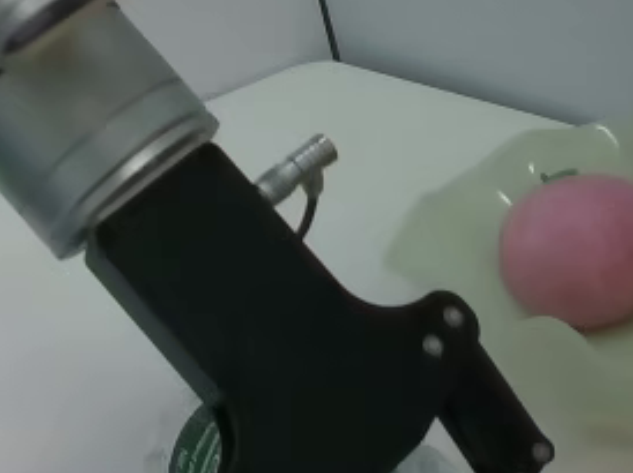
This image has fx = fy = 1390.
The spot at pixel (130, 199) lies at roughly 34.4 cm from the camera.
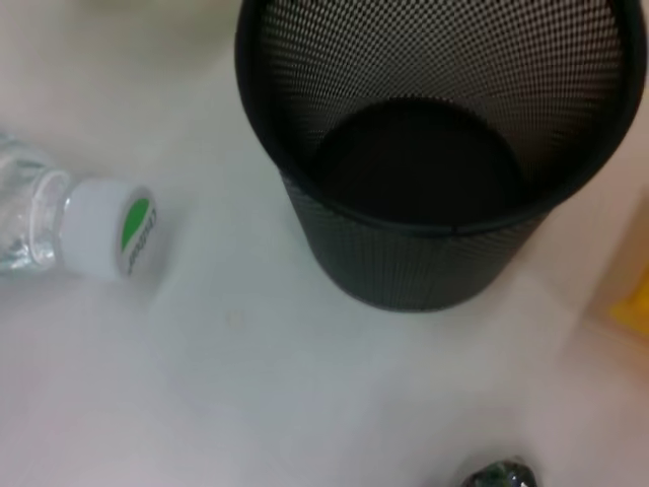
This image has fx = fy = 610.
The spot at pixel (395, 86) lies at roughly 22.0 cm from the camera.
